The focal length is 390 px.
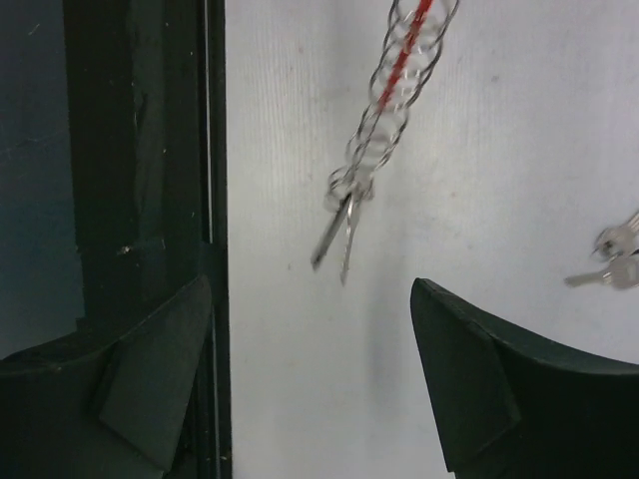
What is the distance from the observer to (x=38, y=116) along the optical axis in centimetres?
37.8

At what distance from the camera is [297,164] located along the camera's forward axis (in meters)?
0.336

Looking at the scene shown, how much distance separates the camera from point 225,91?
345mm

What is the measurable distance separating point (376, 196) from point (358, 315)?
0.337 feet

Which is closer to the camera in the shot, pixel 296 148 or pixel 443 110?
pixel 443 110

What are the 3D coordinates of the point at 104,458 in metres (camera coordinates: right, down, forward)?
(-0.042, 0.043, 0.076)

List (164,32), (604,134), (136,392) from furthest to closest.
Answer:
(164,32) > (604,134) > (136,392)

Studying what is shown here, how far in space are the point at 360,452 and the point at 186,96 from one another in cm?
35.4

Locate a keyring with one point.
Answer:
(394,95)

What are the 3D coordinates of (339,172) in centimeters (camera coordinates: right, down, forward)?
(1.9, -5.5, 33.0)

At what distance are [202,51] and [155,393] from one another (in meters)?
0.325

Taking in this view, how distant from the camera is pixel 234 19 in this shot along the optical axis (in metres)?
0.336

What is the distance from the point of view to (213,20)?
34.1 cm

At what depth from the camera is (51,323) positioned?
0.395 meters

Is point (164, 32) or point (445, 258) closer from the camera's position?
point (445, 258)

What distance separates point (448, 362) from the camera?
0.107m

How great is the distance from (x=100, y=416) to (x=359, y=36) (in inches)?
12.77

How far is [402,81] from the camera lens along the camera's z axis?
31.5 centimetres
